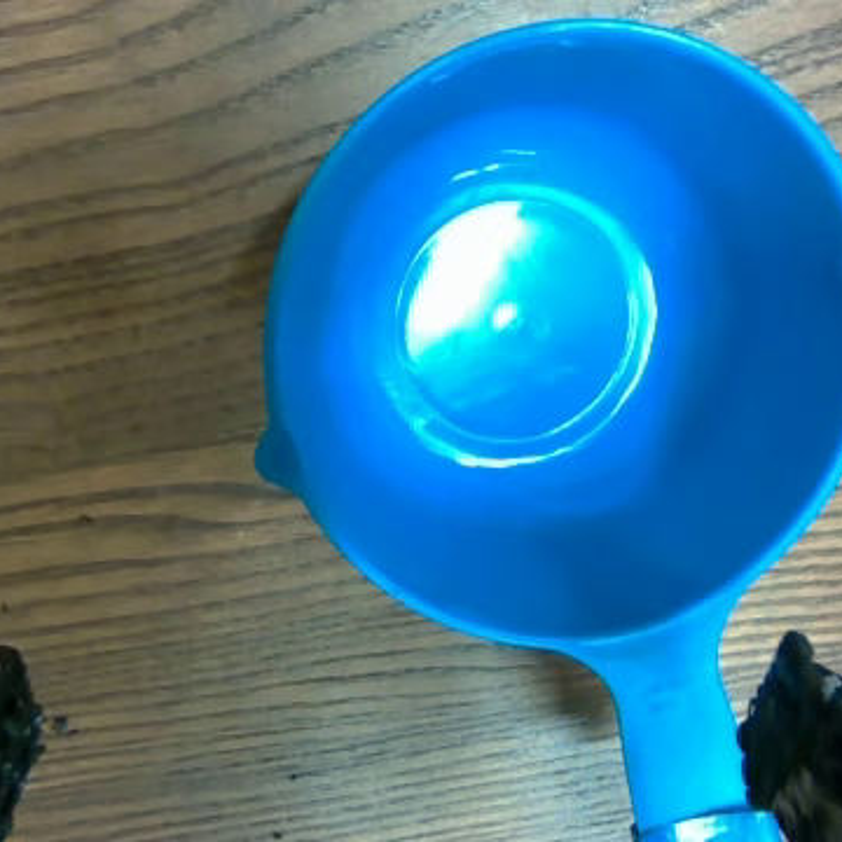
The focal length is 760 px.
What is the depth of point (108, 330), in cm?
14.6
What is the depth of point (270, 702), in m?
0.17
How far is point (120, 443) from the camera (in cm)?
15.1
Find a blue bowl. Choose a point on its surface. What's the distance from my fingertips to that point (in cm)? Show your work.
Where the fingertips would meet: at (400, 692), depth ≈ 9.5 cm
Blue bowl: at (588, 272), depth ≈ 14.2 cm
Forward = object depth - fingertip depth = 14.2 - 9.5 = 4.7 cm
Right of the fingertips ≈ 3.5 cm
Down from the fingertips ≈ -6.2 cm
Distance = sqrt(forward^2 + right^2 + down^2) = sqrt(4.7^2 + 3.5^2 + (-6.2)^2) = 8.5 cm
